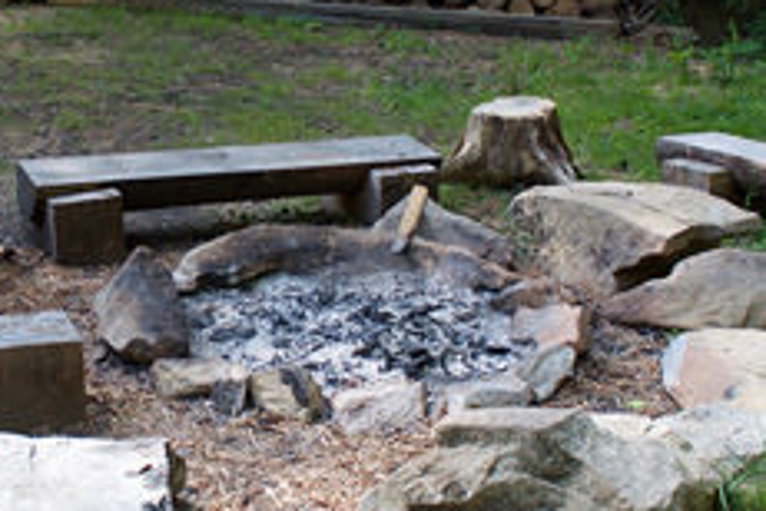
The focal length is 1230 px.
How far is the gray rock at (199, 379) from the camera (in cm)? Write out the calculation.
Edge pixels: (151, 378), (248, 380)
Physical size: about 30.2 cm
Size in the image = sqrt((248 - 151)^2 + (380 - 378)^2) = 97 px
Distance from the camera = focal length * physical size / size in the image = 1230 * 30.2 / 97 = 382.9 cm
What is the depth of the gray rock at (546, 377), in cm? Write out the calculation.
Edge pixels: (527, 387), (574, 348)
Physical size: about 19.2 cm
Size in the image = sqrt((574 - 527)^2 + (387 - 348)^2) = 61 px
Distance from the camera = focal length * physical size / size in the image = 1230 * 19.2 / 61 = 387.1 cm
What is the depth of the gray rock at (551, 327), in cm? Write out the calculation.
Edge pixels: (511, 322), (590, 331)
Physical size: about 26.4 cm
Size in the image = sqrt((590 - 511)^2 + (331 - 322)^2) = 80 px
Distance from the camera = focal length * physical size / size in the image = 1230 * 26.4 / 80 = 405.9 cm
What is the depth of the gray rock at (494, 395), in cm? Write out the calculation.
Edge pixels: (443, 397), (532, 389)
Physical size: about 26.8 cm
Size in the image = sqrt((532 - 443)^2 + (397 - 389)^2) = 89 px
Distance from the camera = focal length * physical size / size in the image = 1230 * 26.8 / 89 = 370.4 cm
